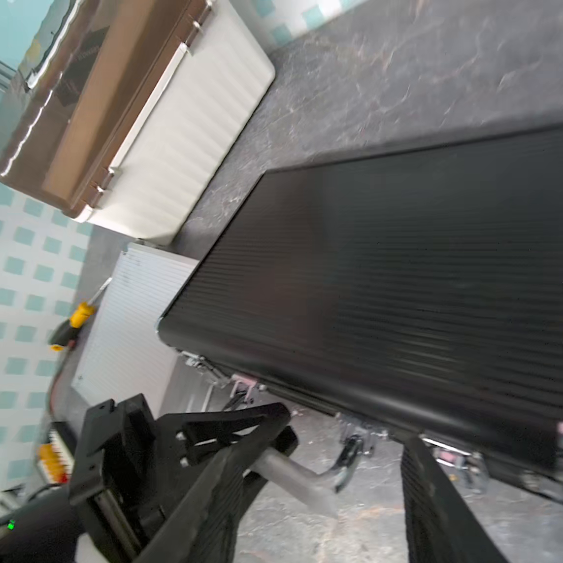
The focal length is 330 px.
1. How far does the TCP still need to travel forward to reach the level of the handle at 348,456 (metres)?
Approx. 0.056 m.
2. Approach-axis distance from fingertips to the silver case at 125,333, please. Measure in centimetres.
29.2 cm along the approach axis.
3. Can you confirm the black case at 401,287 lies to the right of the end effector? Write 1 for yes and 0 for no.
1
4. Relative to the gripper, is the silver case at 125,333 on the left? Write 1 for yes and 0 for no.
1
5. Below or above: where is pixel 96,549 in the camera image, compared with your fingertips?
Pixel 96,549 appears below the fingertips in the camera image.
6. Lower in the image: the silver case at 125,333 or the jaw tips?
In the image, the jaw tips appear lower than the silver case at 125,333.
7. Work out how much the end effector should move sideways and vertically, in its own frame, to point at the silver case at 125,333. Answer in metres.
It's 0.248 m to the left and 0.152 m down.
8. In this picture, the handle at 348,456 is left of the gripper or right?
The handle at 348,456? right.
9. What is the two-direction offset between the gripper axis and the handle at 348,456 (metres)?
The alignment correction needed for the handle at 348,456 in gripper coordinates is 0.016 m to the right and 0.064 m down.
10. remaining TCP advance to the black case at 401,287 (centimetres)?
Roughly 11.4 cm ahead of the tips.
